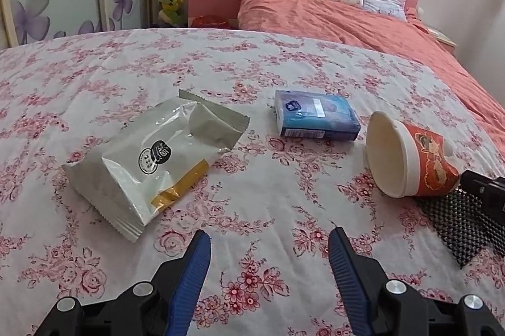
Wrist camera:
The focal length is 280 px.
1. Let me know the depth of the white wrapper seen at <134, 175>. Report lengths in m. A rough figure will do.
0.16 m
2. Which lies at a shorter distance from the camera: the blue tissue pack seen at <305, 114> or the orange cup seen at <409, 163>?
The orange cup
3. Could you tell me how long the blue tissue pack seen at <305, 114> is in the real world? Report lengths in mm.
74 mm
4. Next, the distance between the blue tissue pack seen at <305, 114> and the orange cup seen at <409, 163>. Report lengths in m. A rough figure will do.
0.10 m
